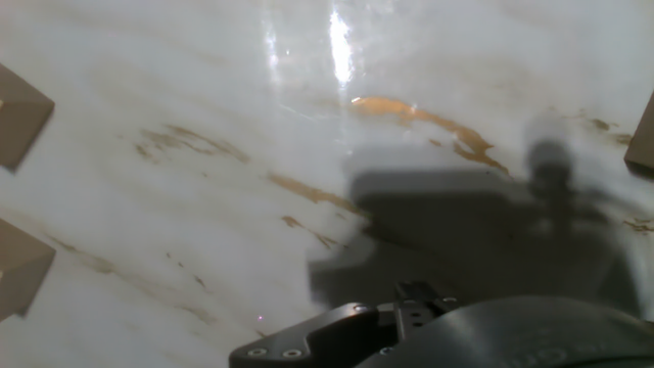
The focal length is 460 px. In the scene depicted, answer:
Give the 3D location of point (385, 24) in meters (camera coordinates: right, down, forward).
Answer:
(0.033, -0.101, 0.289)

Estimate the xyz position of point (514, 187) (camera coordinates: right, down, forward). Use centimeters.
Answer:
(11.8, 0.1, 30.1)

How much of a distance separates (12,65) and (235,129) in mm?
151

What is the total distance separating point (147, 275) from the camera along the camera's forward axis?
1.053 feet

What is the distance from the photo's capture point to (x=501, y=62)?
290 mm

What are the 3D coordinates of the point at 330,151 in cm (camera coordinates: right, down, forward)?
(-0.2, -2.2, 30.3)

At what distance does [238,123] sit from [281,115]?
29mm

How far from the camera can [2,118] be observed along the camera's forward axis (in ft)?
0.877

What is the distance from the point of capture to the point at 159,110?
0.995ft

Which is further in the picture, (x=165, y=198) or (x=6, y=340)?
(x=6, y=340)

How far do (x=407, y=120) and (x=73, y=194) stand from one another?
0.753 feet

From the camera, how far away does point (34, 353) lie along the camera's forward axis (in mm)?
333

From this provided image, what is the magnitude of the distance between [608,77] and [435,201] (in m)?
0.130

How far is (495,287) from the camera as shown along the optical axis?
31.2 cm

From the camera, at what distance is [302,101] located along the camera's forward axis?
29.9 cm

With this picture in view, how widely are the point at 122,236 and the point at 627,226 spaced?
33.7 centimetres

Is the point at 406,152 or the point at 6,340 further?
the point at 6,340

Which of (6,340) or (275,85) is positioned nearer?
(275,85)

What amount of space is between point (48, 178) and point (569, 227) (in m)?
0.348

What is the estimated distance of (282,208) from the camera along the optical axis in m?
0.310

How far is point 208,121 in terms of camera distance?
30.3 centimetres
